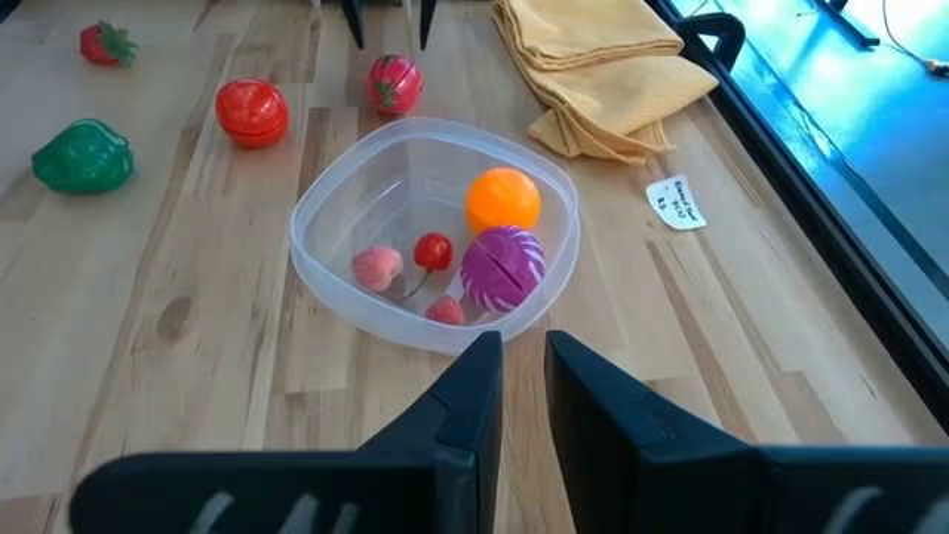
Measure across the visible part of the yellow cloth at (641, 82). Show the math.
Physical size ~ 19.6 cm
Opposite edges: (528, 82), (715, 82)
Size in pixels = 715 - 528 = 187 px
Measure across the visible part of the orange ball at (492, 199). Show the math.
Physical size ~ 5.1 cm
Opposite edges: (466, 202), (539, 196)
Size in pixels = sqrt((539 - 466)**2 + (202 - 196)**2) = 73 px
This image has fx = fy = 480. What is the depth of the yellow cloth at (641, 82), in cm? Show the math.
Distance = focal length * physical size / size in pixels = 480 * 19.6 / 187 = 50.3 cm
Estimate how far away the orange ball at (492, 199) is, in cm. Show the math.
Distance = focal length * physical size / size in pixels = 480 * 5.1 / 73 = 33.5 cm
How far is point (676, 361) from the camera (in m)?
0.318
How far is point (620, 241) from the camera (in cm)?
37.9
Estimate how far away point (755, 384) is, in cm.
31.1
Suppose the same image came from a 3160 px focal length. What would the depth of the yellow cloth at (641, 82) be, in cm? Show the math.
Distance = focal length * physical size / size in pixels = 3160 * 19.6 / 187 = 331.2 cm
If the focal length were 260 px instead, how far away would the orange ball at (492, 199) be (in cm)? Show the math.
Distance = focal length * physical size / size in pixels = 260 * 5.1 / 73 = 18.2 cm
